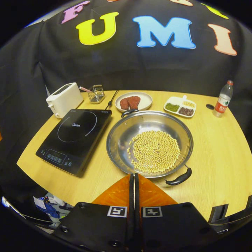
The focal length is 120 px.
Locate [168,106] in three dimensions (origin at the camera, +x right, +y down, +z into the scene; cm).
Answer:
(22.1, -11.7, 55.0)

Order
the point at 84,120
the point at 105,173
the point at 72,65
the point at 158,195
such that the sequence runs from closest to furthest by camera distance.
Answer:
the point at 158,195 → the point at 105,173 → the point at 84,120 → the point at 72,65

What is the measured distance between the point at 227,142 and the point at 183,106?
0.315 metres

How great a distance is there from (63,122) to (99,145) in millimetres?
226

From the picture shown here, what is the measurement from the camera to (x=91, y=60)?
662mm

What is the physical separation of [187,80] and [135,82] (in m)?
0.353

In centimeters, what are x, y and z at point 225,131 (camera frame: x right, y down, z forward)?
(45.3, 2.3, 36.9)

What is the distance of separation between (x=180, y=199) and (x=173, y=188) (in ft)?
0.153

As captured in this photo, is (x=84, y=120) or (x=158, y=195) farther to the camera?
(x=84, y=120)

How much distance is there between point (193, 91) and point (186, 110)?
0.269 m

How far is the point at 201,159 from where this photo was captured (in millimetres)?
304

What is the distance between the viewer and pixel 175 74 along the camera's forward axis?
593mm

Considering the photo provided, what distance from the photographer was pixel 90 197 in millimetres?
262

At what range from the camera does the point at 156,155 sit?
34.0 centimetres

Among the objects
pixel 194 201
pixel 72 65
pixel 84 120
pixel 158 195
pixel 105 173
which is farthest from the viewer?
pixel 72 65

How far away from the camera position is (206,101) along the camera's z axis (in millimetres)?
572

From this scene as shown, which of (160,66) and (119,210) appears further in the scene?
(160,66)

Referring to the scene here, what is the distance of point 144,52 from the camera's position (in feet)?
1.770

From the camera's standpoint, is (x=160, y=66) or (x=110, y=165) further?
(x=160, y=66)

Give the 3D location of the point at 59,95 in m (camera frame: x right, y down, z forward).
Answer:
(-0.360, -0.188, 0.514)

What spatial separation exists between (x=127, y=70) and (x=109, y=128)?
1.561ft

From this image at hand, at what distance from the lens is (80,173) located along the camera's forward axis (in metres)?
0.331

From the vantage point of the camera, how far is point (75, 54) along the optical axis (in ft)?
2.093
